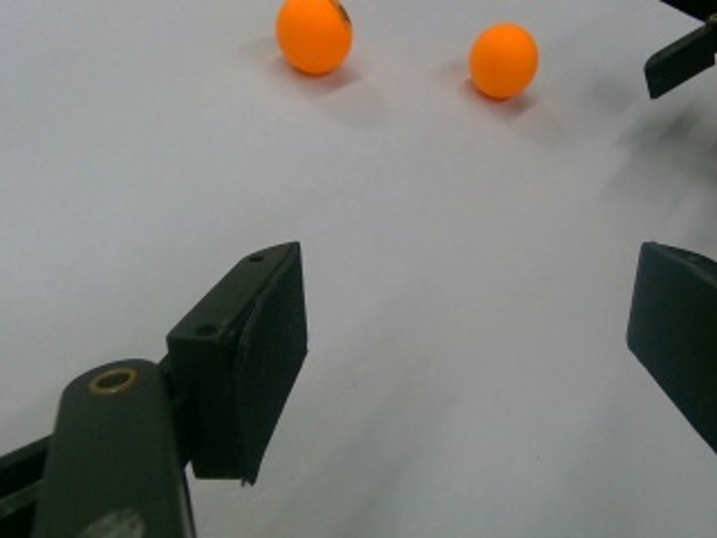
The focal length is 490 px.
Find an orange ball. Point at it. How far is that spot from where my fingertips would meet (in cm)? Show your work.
Where the fingertips would meet: at (462, 277), depth ≈ 11.2 cm
Orange ball: at (314, 28), depth ≈ 24.3 cm
Forward = object depth − fingertip depth = 24.3 − 11.2 = 13.1 cm
Right of the fingertips ≈ -6.2 cm
Down from the fingertips ≈ -12.3 cm
Distance = √(forward² + right² + down²) = √(13.1² + (-6.2)² + (-12.3)²) = 19.0 cm
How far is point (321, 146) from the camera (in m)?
0.235
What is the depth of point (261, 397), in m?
0.077
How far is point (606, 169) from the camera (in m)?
0.276
